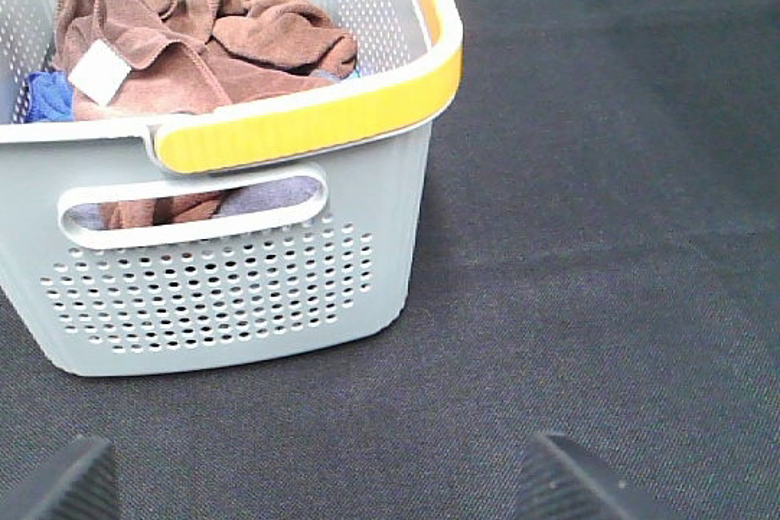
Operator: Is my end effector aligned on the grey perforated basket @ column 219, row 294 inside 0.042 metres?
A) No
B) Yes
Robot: A)
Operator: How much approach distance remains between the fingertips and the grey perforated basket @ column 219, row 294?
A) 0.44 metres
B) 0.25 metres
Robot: B)
